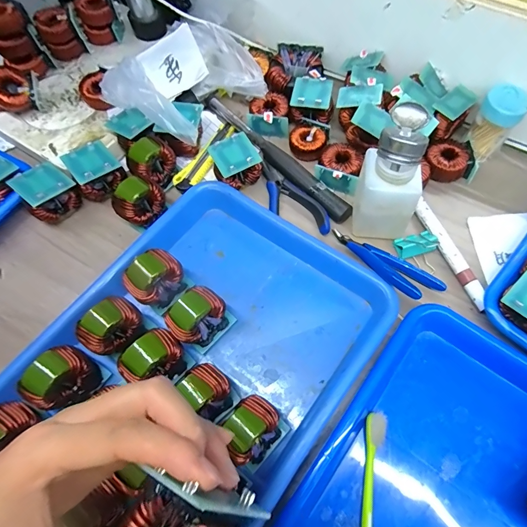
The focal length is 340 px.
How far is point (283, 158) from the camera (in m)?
0.396
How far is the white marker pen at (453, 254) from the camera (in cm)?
36.1
